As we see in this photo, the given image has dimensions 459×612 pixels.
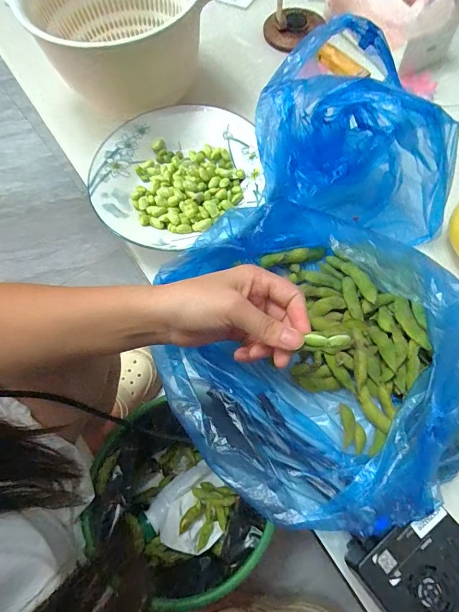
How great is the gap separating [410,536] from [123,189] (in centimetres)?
40.6

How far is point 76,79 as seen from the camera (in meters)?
0.41

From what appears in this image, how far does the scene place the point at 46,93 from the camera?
0.47m

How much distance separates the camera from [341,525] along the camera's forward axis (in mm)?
229

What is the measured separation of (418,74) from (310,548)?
2.530 ft

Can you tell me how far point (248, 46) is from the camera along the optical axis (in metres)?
0.68

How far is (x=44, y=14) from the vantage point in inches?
16.32

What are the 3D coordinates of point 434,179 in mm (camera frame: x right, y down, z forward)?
(190, -116, 328)

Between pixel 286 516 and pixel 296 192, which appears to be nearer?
pixel 286 516

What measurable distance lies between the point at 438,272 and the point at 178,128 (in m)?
0.32

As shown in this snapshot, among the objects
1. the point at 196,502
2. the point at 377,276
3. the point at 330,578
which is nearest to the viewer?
the point at 377,276

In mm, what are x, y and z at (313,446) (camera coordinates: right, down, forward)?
(70, 115, 285)

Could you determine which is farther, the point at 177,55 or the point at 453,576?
the point at 177,55

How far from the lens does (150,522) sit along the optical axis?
49.6cm

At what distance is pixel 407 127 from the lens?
308 millimetres

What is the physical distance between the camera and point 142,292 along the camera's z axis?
0.27 meters

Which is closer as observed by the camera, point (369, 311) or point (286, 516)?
point (286, 516)

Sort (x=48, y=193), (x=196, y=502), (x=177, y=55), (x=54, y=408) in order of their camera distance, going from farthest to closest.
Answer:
(x=48, y=193) > (x=196, y=502) > (x=177, y=55) > (x=54, y=408)

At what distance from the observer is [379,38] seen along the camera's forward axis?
0.31 metres

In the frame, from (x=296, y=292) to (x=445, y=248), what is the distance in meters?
0.20

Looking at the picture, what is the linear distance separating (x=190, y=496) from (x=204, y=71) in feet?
1.90

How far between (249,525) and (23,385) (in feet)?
1.02

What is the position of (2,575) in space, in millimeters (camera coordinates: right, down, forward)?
(-111, 132, 175)
